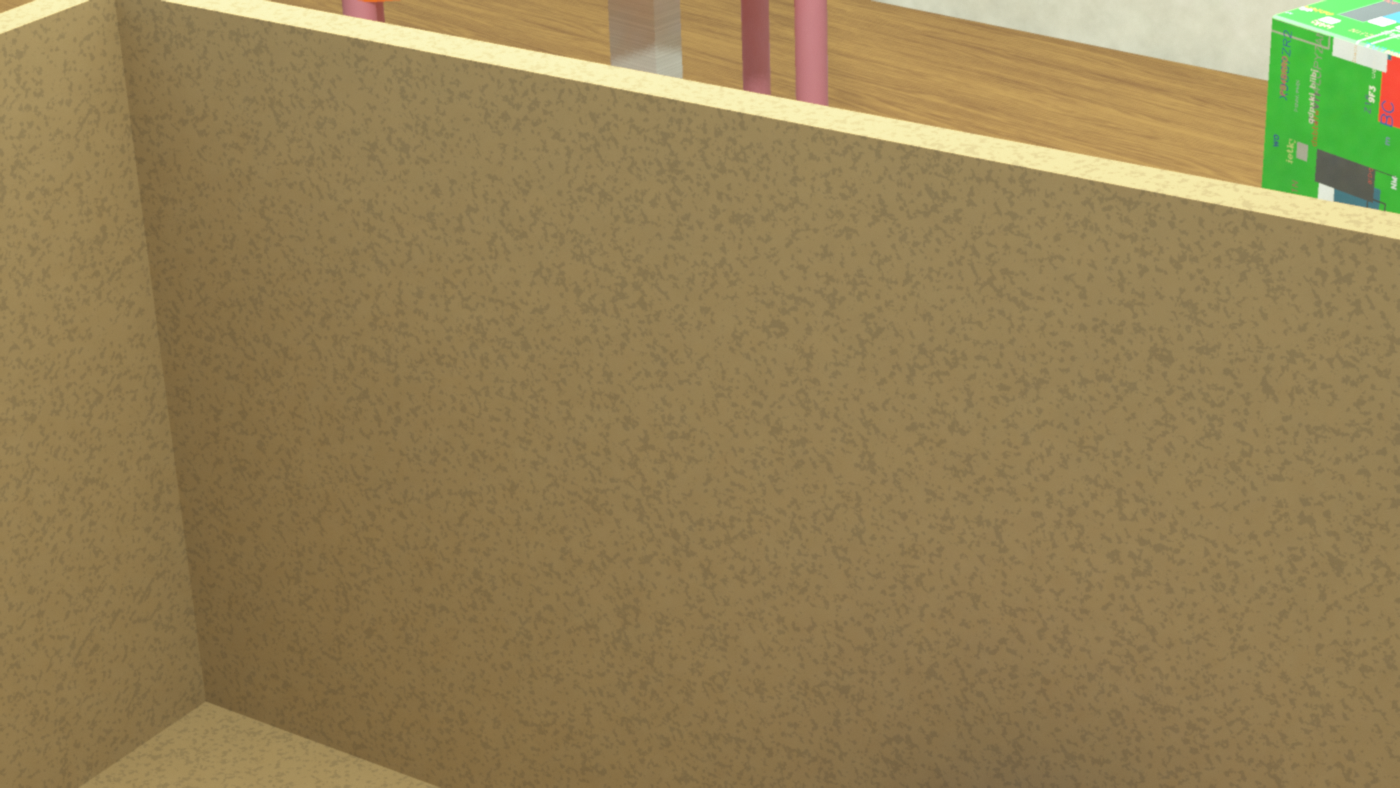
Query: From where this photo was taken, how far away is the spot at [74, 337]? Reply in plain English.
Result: Relative to the camera, the spot at [74, 337] sits at a depth of 719mm.
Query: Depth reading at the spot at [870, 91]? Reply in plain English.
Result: Looking through the camera, the spot at [870, 91] is about 3284mm away.
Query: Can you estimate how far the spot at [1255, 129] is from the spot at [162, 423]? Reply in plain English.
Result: The distance from the spot at [162, 423] to the spot at [1255, 129] is 2518mm.
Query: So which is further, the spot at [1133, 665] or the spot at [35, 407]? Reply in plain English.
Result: Of the spot at [1133, 665] and the spot at [35, 407], the one with the larger depth is the spot at [35, 407].
